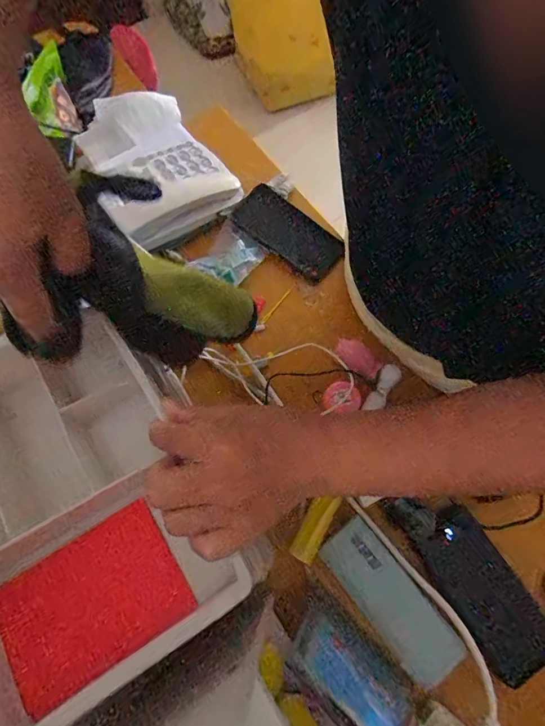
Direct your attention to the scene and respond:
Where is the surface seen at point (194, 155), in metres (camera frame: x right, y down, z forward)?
(-0.124, -0.330, 0.642)

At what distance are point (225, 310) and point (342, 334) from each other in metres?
0.226

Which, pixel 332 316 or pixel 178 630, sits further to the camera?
pixel 332 316

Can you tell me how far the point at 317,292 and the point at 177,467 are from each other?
1.286ft

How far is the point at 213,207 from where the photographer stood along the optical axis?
0.596 m

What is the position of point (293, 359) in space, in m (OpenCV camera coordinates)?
(0.028, -0.005, 0.533)

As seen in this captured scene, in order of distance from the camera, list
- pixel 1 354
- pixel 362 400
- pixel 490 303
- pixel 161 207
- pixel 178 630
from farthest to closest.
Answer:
pixel 161 207
pixel 362 400
pixel 490 303
pixel 1 354
pixel 178 630

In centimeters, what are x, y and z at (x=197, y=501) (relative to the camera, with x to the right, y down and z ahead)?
(-4.4, 8.1, 23.7)

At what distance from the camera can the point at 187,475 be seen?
0.797 ft

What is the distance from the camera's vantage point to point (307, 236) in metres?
0.596

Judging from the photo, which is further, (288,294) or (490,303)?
(288,294)

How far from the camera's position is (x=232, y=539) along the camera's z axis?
24.0 centimetres

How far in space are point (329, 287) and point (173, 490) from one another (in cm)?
41.2

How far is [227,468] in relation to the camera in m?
0.246

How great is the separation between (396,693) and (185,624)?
29.5cm

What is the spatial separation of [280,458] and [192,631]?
4.15 inches

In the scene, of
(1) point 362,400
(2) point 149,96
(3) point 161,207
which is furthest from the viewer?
(2) point 149,96

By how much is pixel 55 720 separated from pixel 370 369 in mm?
423

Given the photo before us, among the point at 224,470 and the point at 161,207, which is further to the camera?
the point at 161,207

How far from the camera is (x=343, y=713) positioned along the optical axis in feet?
1.277

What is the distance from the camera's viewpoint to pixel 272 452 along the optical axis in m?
0.253

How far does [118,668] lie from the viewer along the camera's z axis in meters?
0.210

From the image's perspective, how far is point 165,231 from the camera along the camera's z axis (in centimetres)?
57.2
